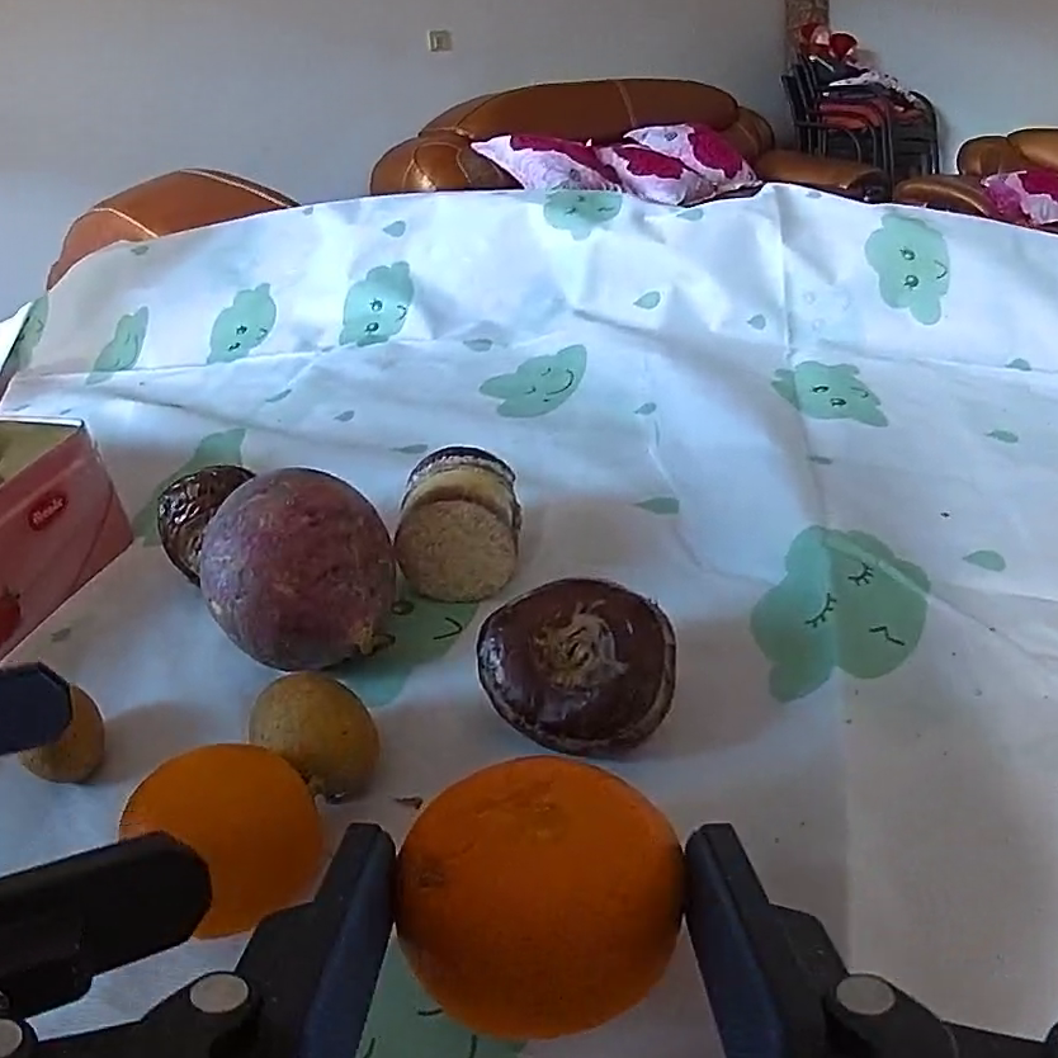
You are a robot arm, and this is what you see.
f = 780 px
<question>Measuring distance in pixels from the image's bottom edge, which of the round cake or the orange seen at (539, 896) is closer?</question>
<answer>the orange</answer>
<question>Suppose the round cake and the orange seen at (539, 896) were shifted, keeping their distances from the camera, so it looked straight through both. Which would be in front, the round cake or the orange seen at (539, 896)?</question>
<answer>the orange</answer>
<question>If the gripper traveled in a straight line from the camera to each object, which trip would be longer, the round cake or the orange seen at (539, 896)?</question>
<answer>the round cake</answer>
